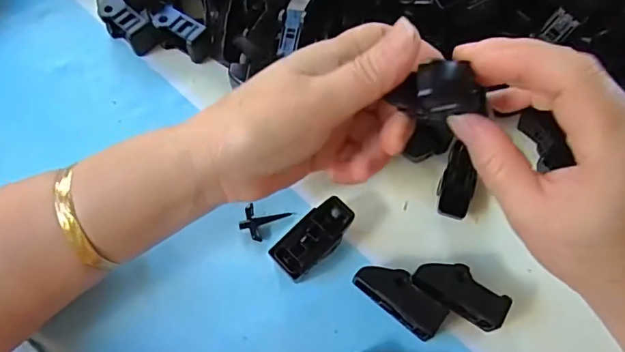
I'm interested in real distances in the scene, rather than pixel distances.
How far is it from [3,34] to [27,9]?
0.98 inches

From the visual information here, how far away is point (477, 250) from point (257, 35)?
0.589 feet

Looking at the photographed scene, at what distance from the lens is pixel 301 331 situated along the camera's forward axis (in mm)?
268

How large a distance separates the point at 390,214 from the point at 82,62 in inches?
9.07

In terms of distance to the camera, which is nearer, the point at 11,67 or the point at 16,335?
the point at 16,335

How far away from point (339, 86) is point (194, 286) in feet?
0.470

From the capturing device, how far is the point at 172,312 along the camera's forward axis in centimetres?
27.1

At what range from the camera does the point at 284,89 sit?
20.9cm

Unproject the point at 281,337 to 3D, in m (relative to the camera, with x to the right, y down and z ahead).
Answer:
(-0.017, 0.086, 0.267)

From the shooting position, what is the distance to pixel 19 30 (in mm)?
352

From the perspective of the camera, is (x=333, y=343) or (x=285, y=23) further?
(x=285, y=23)

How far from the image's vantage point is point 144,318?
0.269 metres

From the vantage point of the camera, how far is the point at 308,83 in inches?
8.20

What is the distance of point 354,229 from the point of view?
0.290m

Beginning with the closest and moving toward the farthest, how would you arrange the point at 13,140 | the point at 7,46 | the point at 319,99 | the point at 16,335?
the point at 319,99 < the point at 16,335 < the point at 13,140 < the point at 7,46

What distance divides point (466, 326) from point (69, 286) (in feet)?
0.666

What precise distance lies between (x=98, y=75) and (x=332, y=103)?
201 mm

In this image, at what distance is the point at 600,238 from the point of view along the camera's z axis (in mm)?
195

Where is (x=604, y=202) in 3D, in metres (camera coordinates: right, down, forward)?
(0.110, 0.010, 0.189)

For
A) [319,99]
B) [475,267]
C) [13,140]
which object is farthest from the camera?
[13,140]

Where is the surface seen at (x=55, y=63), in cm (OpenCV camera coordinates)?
(-17.4, -7.7, 33.9)

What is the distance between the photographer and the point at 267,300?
27.4 centimetres

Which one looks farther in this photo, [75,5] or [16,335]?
[75,5]
